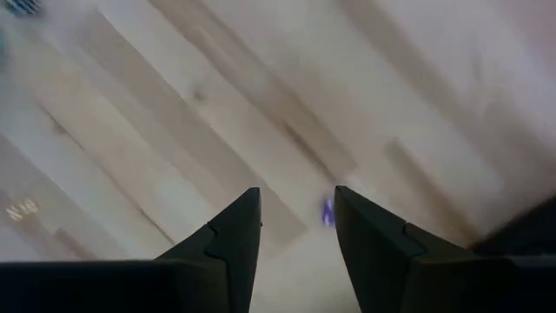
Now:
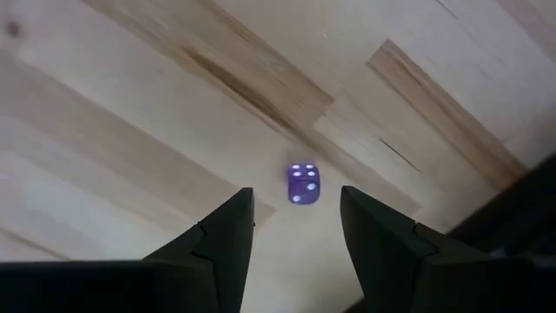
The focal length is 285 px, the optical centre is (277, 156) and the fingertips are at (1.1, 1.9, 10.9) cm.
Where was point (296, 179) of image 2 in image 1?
[329, 208]
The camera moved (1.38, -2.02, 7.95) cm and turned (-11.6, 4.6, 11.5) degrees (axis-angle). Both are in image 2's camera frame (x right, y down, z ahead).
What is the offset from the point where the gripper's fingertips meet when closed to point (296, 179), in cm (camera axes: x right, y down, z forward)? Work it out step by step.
Match in image 1: (329, 208)
Lens distortion: small
With the camera's turn undone = (329, 208) rotated by (11.6, -4.6, -11.5) degrees = (309, 141)
Disparity in y = 141 - 179 = -38 px
Pixels from centre = 141 - 156 = -15 px
Depth = (focal length * move down - pixels from centre * move ahead) / disparity = (285 * (-2.02) - (-15) * 7.95) / (-38) = (-575.7 - (-119.25)) / (-38) = -456.45 / (-38) = 12.0 cm
Right of the camera = (x - centre x) * depth / focal length = (296 - 277) * 12.0 / 285 = 0.8 cm
Down from the camera = (y - centre y) * depth / focal length = (179 - 156) * 12.0 / 285 = 1.0 cm
Offset = (right, down, depth) - fingertips = (0.8, 1.0, 12.0) - (1.1, 1.9, 10.9) = (-0.3, -0.9, 1.1) cm
Between the fingers? maybe
